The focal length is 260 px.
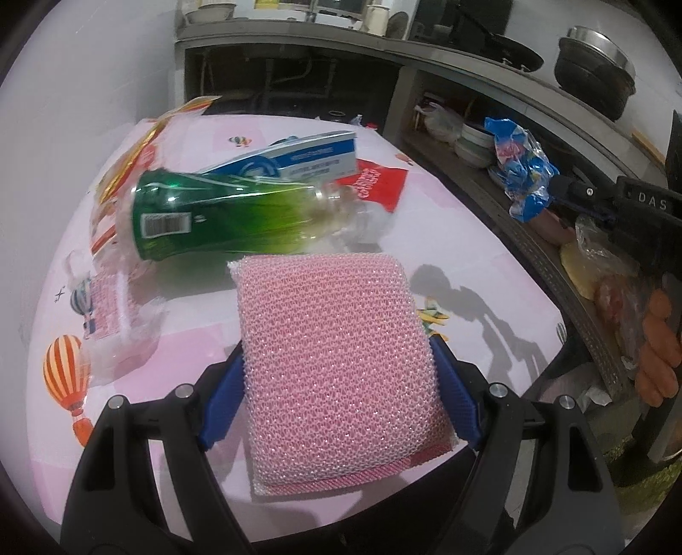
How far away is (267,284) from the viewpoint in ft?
0.353

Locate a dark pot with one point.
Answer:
[595, 77]

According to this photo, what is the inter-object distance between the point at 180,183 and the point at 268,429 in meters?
0.158

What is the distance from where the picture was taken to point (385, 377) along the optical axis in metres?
0.092

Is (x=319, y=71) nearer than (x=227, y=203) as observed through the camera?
No

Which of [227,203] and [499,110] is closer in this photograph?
[227,203]

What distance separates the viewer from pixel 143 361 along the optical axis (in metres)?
0.137

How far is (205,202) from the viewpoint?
152mm

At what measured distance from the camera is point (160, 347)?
0.150 metres

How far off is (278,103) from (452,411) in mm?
1578

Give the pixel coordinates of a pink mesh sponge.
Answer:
[341,359]

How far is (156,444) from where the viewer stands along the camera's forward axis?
0.105m

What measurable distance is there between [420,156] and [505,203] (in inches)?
21.68

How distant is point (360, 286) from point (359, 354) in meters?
0.030

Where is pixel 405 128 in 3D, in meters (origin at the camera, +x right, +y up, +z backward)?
(0.282, 0.645, -1.034)

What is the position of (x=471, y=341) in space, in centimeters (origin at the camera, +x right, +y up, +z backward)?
(11.3, -6.1, -20.5)

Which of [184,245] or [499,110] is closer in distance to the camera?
[184,245]

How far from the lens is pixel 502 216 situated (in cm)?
69.2

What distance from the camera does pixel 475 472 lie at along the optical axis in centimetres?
4.1
